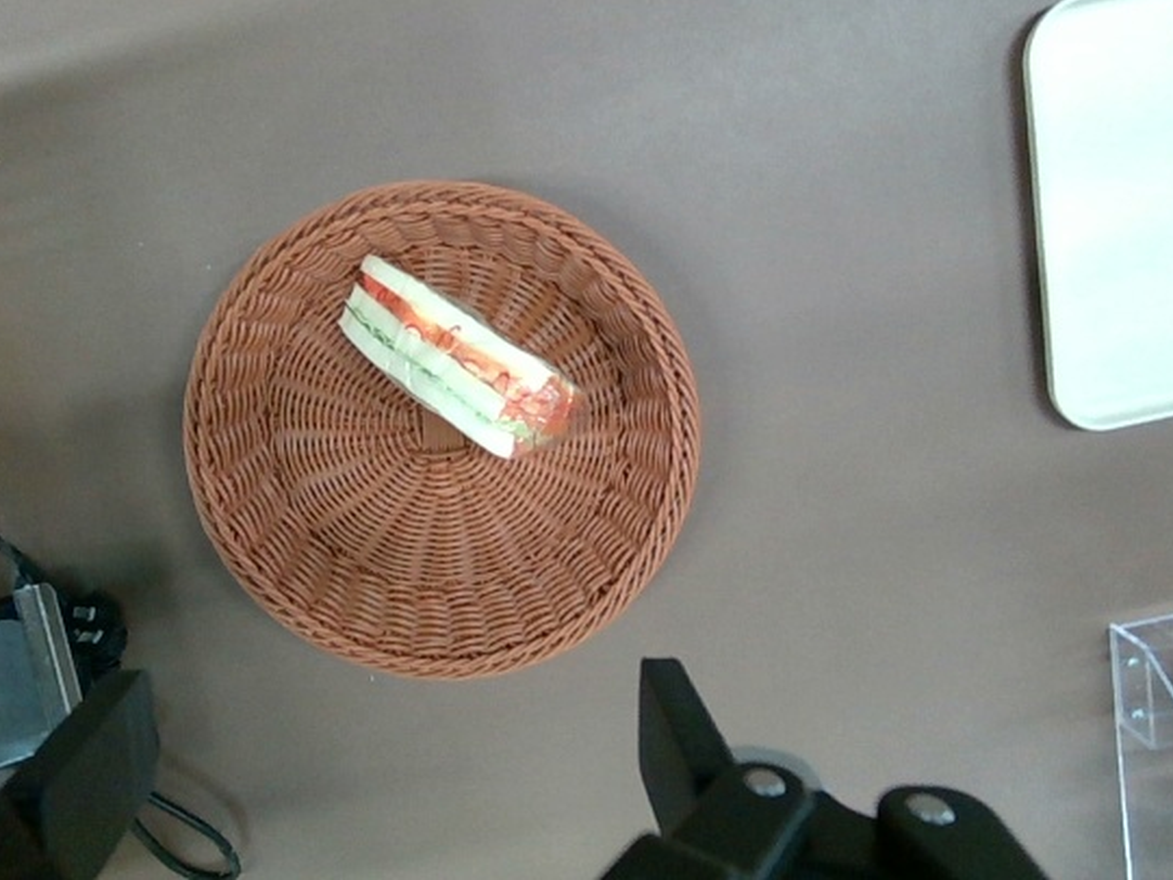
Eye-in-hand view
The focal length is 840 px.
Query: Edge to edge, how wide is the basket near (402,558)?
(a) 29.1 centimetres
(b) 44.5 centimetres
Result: (a) 29.1 centimetres
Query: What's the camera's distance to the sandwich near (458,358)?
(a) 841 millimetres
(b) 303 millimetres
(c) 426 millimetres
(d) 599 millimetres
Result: (c) 426 millimetres
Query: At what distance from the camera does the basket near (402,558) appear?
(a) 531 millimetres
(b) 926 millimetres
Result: (a) 531 millimetres
